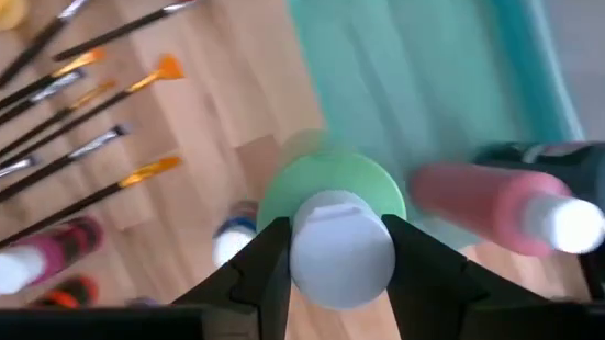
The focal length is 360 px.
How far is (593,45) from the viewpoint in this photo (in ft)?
1.113

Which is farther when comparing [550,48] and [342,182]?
[550,48]

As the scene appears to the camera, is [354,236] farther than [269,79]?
No

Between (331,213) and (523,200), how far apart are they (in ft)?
0.528

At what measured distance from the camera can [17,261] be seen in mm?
222

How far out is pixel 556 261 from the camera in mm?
350

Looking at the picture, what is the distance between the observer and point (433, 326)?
7.0 cm

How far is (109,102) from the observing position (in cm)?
30.9

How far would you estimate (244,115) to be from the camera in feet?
1.050

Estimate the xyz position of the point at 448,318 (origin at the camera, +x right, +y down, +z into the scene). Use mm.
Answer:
(26, 27, 63)

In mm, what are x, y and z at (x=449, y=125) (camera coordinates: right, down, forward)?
(139, -42, 333)

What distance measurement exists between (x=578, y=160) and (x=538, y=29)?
173 mm

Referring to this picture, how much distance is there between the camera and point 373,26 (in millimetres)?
322

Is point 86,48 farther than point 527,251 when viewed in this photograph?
Yes

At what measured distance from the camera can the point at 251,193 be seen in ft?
1.069

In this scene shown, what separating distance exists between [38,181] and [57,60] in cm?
10.6

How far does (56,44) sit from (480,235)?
36.7cm
